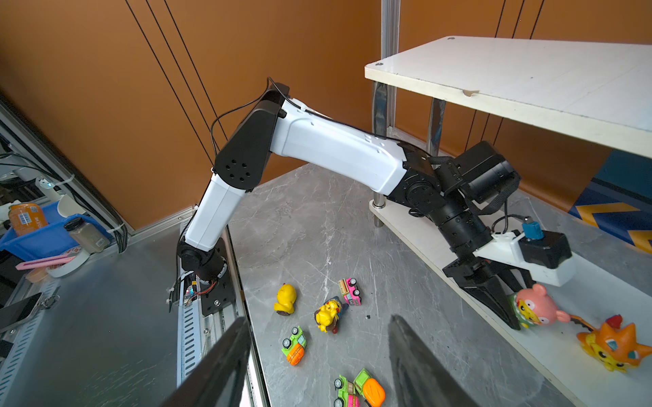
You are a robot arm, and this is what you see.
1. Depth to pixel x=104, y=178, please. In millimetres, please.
634 mm
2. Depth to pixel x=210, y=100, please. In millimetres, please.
655 mm
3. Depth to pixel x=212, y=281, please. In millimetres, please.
526 mm
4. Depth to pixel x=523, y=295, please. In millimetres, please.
300 mm
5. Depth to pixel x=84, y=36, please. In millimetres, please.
491 mm
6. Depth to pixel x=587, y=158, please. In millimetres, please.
474 mm
